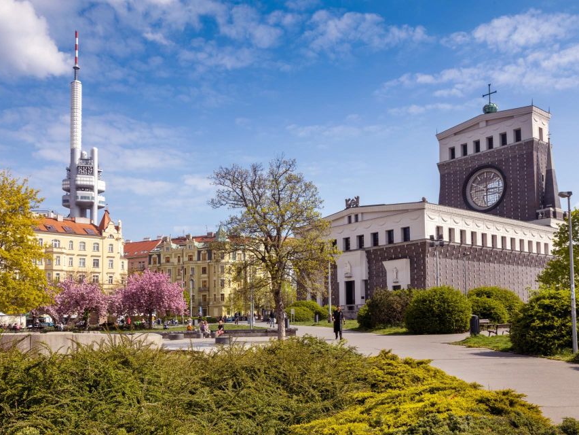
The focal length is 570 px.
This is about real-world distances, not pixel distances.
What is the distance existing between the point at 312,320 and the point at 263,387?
190ft

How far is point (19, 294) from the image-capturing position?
106 ft

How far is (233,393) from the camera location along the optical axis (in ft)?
29.5

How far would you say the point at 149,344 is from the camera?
400 inches

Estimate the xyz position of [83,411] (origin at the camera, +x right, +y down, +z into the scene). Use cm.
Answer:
(-281, 264, 776)

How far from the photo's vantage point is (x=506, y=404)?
7065mm

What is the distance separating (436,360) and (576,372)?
4.95 m

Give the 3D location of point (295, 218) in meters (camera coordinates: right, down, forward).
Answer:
(0.33, 0.06, 30.20)

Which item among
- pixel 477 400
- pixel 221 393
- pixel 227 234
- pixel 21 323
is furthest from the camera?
pixel 21 323

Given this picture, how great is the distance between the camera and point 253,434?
795 centimetres

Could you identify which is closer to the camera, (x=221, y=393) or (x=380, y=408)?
(x=380, y=408)

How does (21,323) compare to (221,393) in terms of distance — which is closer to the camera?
(221,393)

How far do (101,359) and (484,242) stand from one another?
221ft

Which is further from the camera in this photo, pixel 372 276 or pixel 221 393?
pixel 372 276

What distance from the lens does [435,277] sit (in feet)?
210

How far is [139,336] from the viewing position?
10.5m

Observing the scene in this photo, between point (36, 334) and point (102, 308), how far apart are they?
189ft

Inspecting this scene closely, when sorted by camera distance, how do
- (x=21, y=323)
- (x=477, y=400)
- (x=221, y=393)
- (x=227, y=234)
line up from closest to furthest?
(x=477, y=400) → (x=221, y=393) → (x=227, y=234) → (x=21, y=323)

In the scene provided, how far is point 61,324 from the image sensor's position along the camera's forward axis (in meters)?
69.9

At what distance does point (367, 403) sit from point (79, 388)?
4.19 meters

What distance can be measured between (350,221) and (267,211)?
44858 millimetres

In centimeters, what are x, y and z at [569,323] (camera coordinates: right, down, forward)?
(1076, 408, 2159)

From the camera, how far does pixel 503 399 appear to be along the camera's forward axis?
7.17 meters
